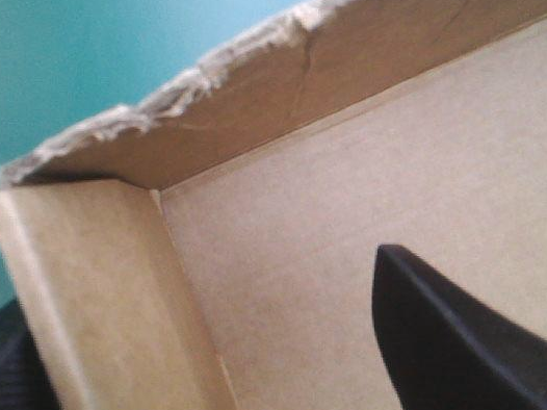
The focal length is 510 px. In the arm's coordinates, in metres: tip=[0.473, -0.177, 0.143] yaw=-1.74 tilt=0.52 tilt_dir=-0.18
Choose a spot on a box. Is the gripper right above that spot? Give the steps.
Box: at (188, 238)
Where the gripper would land: (234, 269)
Offset right in the image ~ -0.015 m
Offset up in the image ~ 0.011 m
Image right, in the arm's axes = (cos(yaw), sin(yaw)) = (cos(-1.74), sin(-1.74)) = (-0.168, -0.986)
Image up, in the arm's axes = (-sin(yaw), cos(yaw)) = (0.986, -0.168)
Move = offset right * image right + offset up * image up = -0.015 * (-0.168, -0.986) + 0.011 * (0.986, -0.168) = (0.013, 0.013) m
Goal = tip + move = (0.473, -0.177) + (0.013, 0.013) = (0.486, -0.164) m
Length of the move = sqrt(0.013**2 + 0.013**2) = 0.018 m
Lined up (within 0.02 m)? 0.018 < 0.02, so yes
